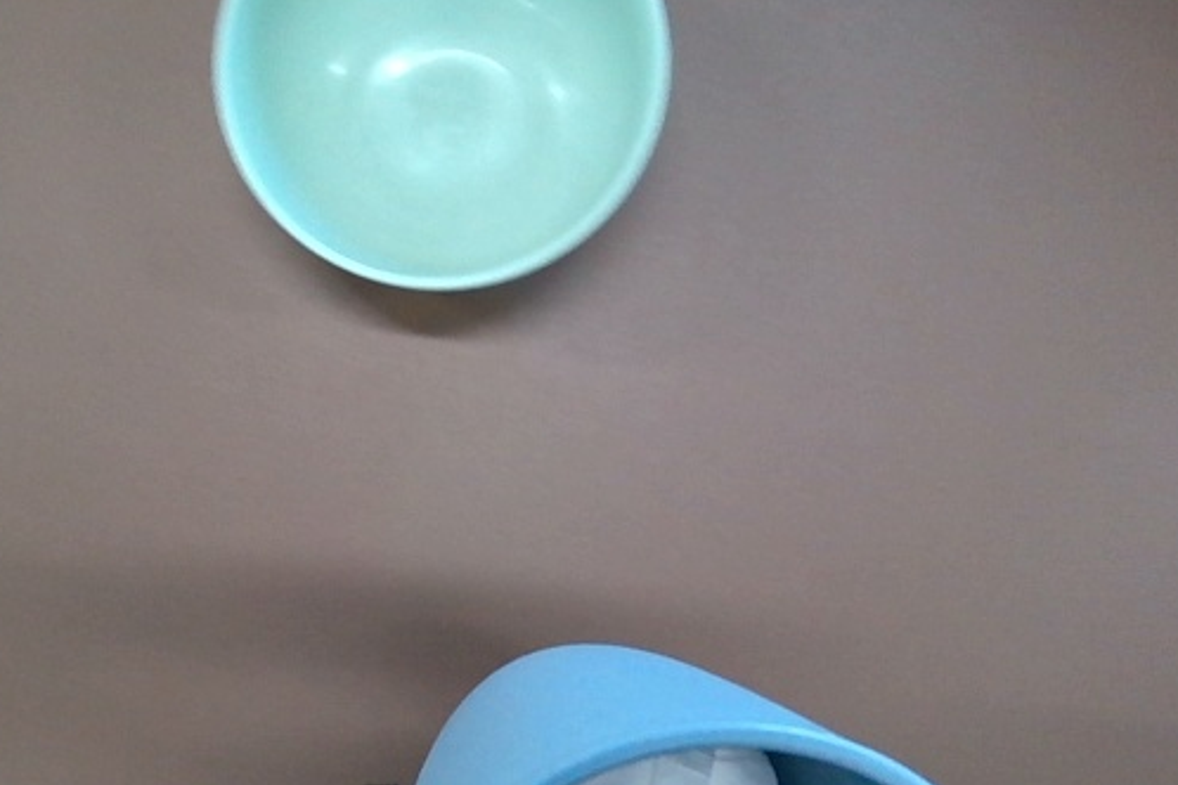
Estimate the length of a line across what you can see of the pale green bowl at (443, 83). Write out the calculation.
Actual span ≈ 13.5 cm
Edges: (216, 104), (665, 104)
Apparent span = 665 − 216 = 449 px
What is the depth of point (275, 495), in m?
0.332
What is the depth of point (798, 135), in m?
0.326
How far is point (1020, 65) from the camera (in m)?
0.324
